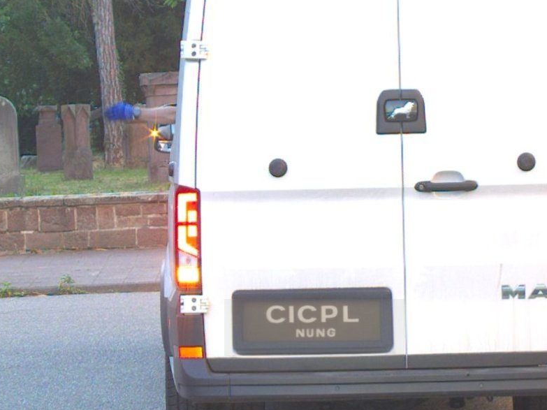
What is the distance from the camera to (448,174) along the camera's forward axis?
9668 mm

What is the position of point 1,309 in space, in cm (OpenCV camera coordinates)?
(-225, 86, 1970)

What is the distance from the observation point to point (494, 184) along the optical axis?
9.74 m

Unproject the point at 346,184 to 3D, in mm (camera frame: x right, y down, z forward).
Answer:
(297, -84, 9729)

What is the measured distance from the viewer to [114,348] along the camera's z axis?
16.5 m

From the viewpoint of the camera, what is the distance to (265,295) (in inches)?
383

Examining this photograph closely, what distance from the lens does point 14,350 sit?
651 inches

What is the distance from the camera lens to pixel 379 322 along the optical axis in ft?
31.9

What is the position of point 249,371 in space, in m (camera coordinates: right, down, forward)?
(-0.10, 0.67, 9.76)

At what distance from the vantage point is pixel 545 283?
9719mm

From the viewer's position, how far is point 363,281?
32.0ft

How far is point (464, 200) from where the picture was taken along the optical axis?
9.72 meters
